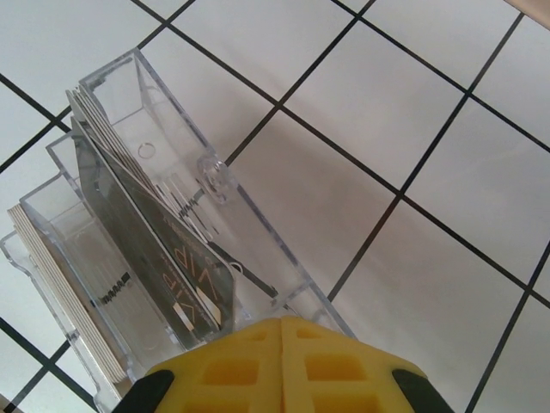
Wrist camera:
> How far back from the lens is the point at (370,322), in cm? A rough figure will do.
I'd say 20 centimeters.
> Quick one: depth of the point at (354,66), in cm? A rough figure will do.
24 centimeters from the camera.
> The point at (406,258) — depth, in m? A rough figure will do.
Close to 0.21 meters.
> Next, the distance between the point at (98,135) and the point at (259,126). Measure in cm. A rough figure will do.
Straight line: 13 centimeters.
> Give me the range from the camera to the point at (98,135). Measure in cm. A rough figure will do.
Estimated at 11 centimeters.
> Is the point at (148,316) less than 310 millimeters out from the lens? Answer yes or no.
yes
